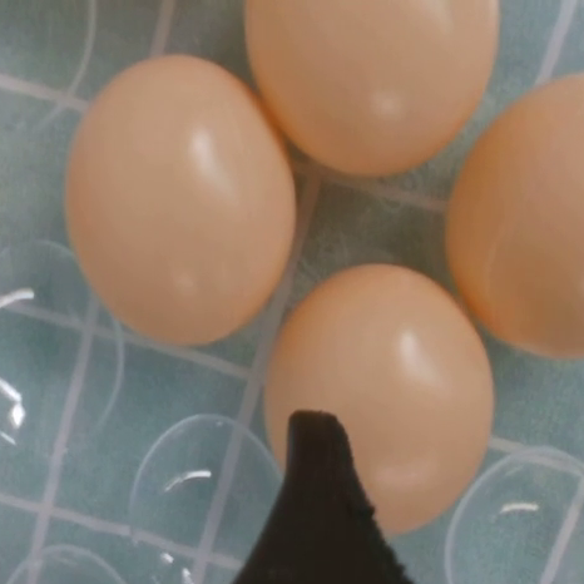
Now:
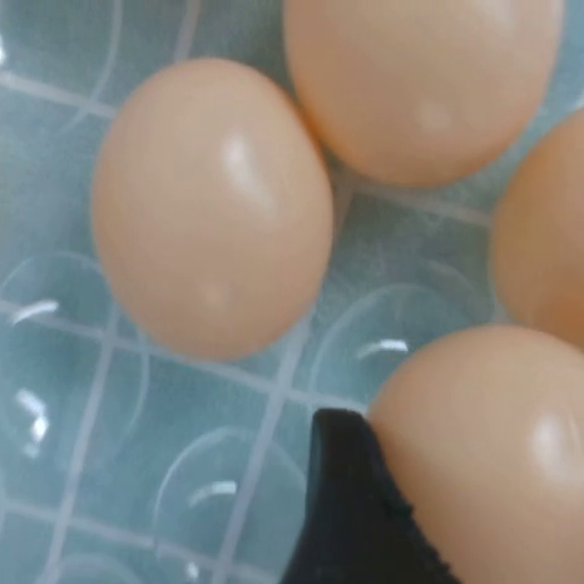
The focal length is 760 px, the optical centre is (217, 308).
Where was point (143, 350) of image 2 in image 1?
[118, 337]
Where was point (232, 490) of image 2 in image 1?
[208, 478]
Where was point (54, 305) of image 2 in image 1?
[31, 293]
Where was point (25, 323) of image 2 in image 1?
[4, 312]
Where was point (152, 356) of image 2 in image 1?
[128, 344]
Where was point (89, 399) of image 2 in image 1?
[68, 388]
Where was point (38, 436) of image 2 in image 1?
[16, 425]
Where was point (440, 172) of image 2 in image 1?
[397, 157]
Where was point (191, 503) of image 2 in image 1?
[167, 490]
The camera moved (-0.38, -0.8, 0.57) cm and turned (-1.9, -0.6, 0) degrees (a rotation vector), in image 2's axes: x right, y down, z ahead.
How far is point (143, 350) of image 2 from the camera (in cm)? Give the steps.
In image 1: (118, 337)
Lens distortion: small
Corrected for the turn = (118, 337) rotated by (1.9, 0.6, 0) degrees = (126, 312)
Disparity in y = 312 - 350 = -38 px
Pixels from centre = 312 - 308 = 4 px
Depth = (focal length × move down - pixels from centre × move ahead) / disparity = (760 × (-0.8) - 4 × 0.57) / (-38) = (-608 - 2.28) / (-38) = -610.28 / (-38) = 16.1 cm
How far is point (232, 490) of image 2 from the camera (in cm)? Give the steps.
In image 1: (208, 478)
Lens distortion: small
Corrected for the turn = (208, 478) rotated by (1.9, 0.6, 0) degrees = (216, 452)
Disparity in y = 452 - 490 = -38 px
Pixels from centre = 452 - 308 = 144 px
Depth = (focal length × move down - pixels from centre × move ahead) / disparity = (760 × (-0.8) - 144 × 0.57) / (-38) = (-608 - 82.08) / (-38) = -690.08 / (-38) = 18.2 cm
